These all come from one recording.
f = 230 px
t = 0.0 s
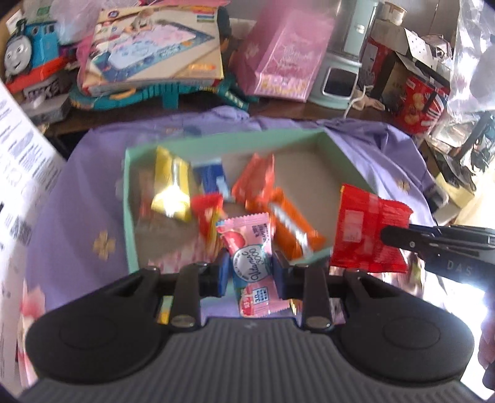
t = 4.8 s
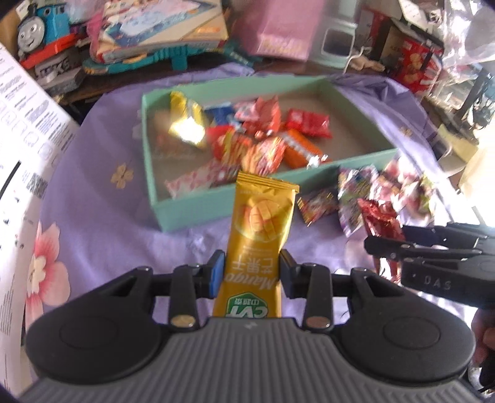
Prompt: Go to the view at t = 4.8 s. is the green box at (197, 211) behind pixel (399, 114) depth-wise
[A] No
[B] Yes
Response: A

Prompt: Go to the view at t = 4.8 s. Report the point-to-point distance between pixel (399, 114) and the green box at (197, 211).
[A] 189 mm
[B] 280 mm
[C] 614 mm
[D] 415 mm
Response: C

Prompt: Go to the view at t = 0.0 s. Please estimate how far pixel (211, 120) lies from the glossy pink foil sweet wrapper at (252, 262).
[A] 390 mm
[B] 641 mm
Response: A

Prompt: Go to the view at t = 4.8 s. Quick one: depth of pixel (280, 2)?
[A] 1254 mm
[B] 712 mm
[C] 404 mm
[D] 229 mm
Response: C

